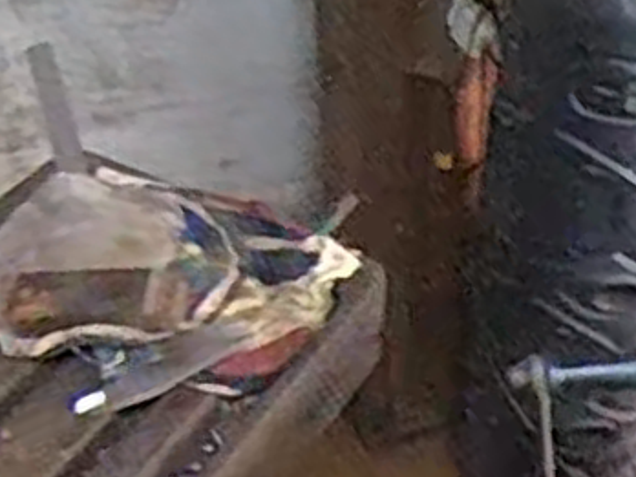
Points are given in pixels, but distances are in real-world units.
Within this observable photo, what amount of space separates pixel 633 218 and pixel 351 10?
59.7 centimetres

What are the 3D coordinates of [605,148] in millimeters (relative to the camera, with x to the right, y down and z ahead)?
(317, -98, 1331)

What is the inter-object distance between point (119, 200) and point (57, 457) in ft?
0.651

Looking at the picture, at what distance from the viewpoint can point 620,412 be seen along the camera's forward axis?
154.5 centimetres

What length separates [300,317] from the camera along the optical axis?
2.516 feet

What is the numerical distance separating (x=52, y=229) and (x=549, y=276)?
79.2 centimetres

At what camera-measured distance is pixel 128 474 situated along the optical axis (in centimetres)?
68.8

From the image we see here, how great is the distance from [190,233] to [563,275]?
0.749 metres

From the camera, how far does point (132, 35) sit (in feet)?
5.736

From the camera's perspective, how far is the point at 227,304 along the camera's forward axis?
0.750m

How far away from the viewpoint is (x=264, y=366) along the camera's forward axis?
72.9 centimetres

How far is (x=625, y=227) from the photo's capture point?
4.515 feet

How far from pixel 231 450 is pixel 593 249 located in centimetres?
80.3

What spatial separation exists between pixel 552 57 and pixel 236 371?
709mm

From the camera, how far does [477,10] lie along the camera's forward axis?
146.7cm

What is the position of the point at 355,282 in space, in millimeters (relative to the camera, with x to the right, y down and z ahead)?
(24, 28, 792)

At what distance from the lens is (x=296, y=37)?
1813 millimetres

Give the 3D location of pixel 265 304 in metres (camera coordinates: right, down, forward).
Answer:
(-0.031, 0.040, 0.762)
